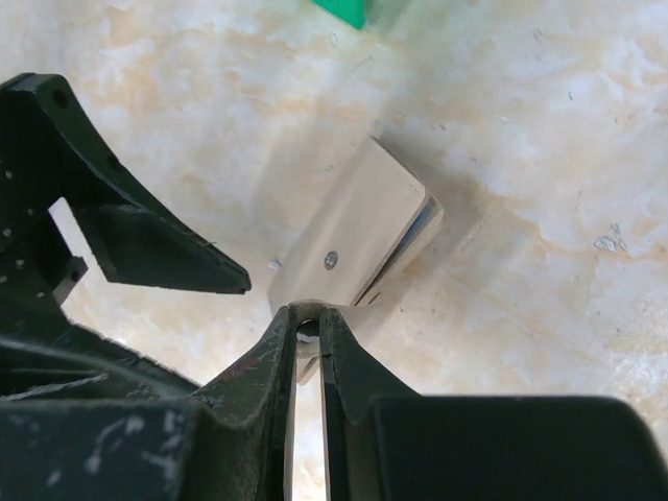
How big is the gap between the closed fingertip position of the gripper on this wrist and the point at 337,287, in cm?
4.7

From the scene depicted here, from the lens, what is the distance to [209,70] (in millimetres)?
278

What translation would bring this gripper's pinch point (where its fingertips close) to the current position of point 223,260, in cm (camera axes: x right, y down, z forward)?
(-4.3, -1.7, 5.7)

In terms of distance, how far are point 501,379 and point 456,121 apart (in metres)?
0.126

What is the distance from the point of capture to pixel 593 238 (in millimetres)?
196

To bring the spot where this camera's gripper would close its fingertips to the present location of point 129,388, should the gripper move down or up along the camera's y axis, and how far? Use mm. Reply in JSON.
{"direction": "down", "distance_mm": 25}

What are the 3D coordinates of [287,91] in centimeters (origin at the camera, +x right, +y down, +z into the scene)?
(-2.6, -9.0, 25.6)

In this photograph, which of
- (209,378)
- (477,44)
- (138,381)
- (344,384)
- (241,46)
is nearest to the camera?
(344,384)

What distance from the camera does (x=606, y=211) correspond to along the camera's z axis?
0.635ft

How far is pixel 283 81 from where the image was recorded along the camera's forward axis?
0.257 m

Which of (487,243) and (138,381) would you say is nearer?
(138,381)

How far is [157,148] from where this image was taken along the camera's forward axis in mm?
303

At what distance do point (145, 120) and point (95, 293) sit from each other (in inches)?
5.56

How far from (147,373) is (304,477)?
0.535 feet

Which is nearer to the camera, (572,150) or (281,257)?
(572,150)

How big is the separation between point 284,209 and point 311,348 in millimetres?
140

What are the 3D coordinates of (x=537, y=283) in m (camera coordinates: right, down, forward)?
(0.093, 0.015, 0.208)

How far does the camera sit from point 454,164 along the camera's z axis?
219 millimetres

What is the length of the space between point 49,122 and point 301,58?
13.4 cm

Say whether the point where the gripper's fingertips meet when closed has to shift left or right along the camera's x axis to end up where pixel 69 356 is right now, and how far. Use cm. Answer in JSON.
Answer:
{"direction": "left", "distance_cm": 7.7}

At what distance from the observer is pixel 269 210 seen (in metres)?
0.268

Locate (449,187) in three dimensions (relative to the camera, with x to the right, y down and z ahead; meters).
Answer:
(0.056, -0.031, 0.221)

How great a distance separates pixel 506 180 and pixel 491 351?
0.269 ft

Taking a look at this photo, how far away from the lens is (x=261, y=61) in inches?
10.29

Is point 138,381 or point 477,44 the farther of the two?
point 477,44

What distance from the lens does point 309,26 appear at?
24.6 cm

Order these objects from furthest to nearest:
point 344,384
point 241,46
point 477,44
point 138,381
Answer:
point 241,46 → point 477,44 → point 138,381 → point 344,384
